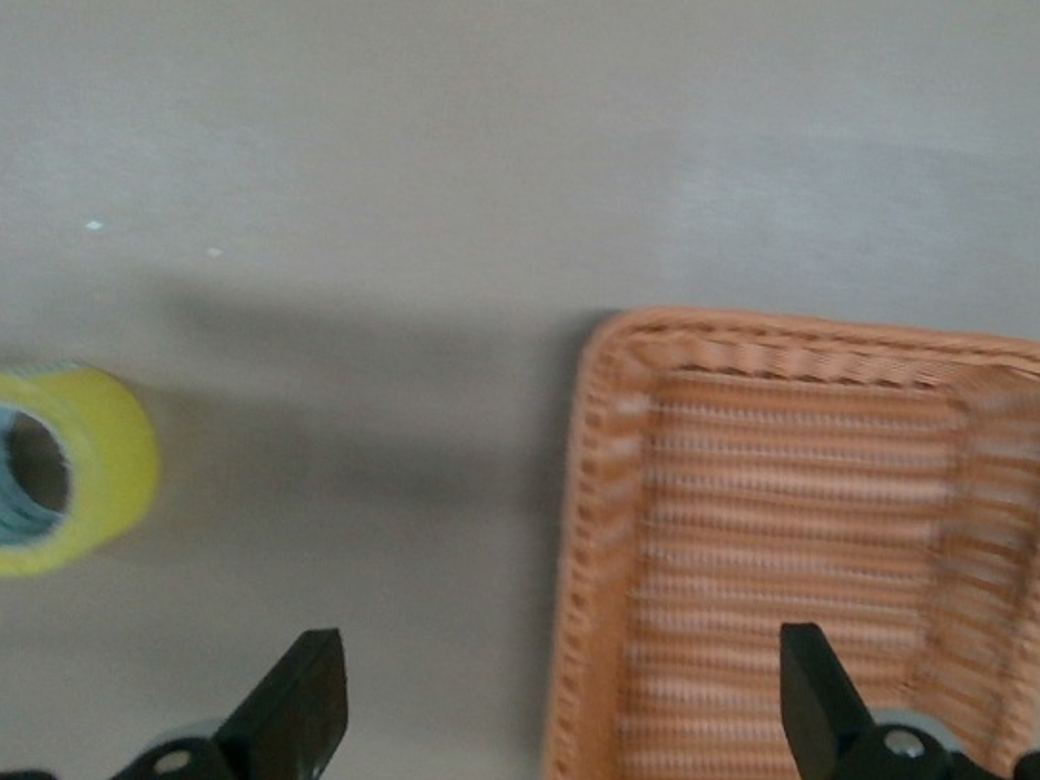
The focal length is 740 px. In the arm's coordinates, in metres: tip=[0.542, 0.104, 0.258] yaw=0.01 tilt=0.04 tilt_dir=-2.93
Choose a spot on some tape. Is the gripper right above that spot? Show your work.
Tape: pixel (75, 492)
Going straight down, the gripper lands at: (603, 445)
Offset right in the image ≈ -0.263 m
Offset up in the image ≈ -0.023 m
Image right, in the arm's axes = (cos(yaw), sin(yaw)) = (cos(0.01), sin(0.01)) = (1.000, 0.010)
Image up, in the arm's axes = (-sin(yaw), cos(yaw)) = (-0.010, 1.000)
Move = offset right * image right + offset up * image up = -0.263 * (1.000, 0.010) + (-0.023) * (-0.010, 1.000) = (-0.263, -0.026) m
New position = tip + move = (0.542, 0.104) + (-0.263, -0.026) = (0.279, 0.078) m
Length of the move = sqrt((-0.263)^2 + (-0.026)^2) = 0.264 m
Lined up (within 0.02 m)? 0.264 >= 0.02, so no
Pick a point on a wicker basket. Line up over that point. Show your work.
Wicker basket: pixel (878, 482)
Going straight down, the gripper lands at: (603, 445)
Offset right in the image ≈ 0.149 m
Offset up in the image ≈ -0.034 m
Image right, in the arm's axes = (cos(yaw), sin(yaw)) = (cos(0.01), sin(0.01)) = (1.000, 0.010)
Image up, in the arm's axes = (-sin(yaw), cos(yaw)) = (-0.010, 1.000)
Move = offset right * image right + offset up * image up = 0.149 * (1.000, 0.010) + (-0.034) * (-0.010, 1.000) = (0.149, -0.033) m
New position = tip + move = (0.542, 0.104) + (0.149, -0.033) = (0.691, 0.071) m
Length of the move = sqrt(0.149^2 + (-0.033)^2) = 0.153 m
Lined up already (within 0.02 m)? 0.153 >= 0.02, so no
